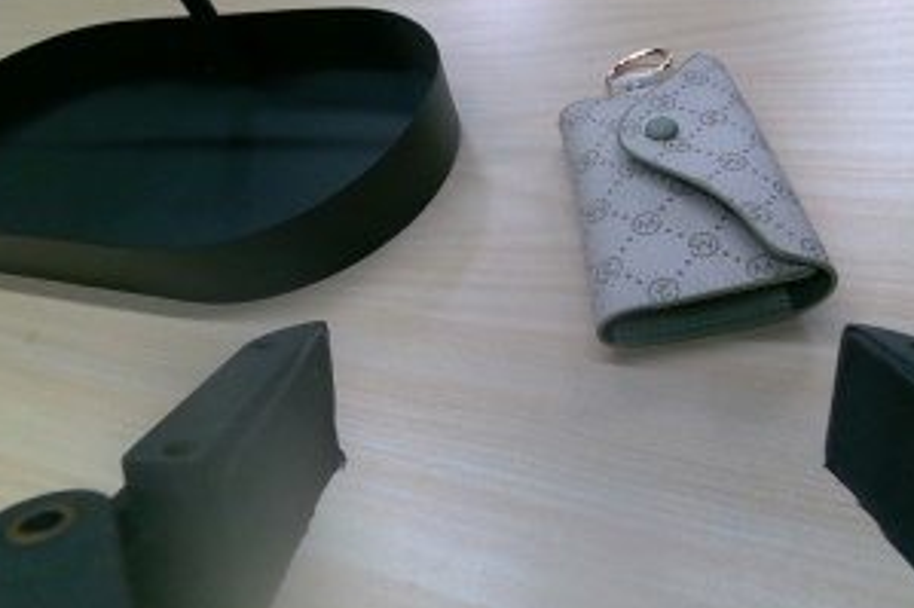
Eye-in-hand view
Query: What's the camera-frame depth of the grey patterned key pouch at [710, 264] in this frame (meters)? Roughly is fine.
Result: 0.18 meters
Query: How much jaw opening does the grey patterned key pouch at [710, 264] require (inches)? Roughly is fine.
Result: 2 inches
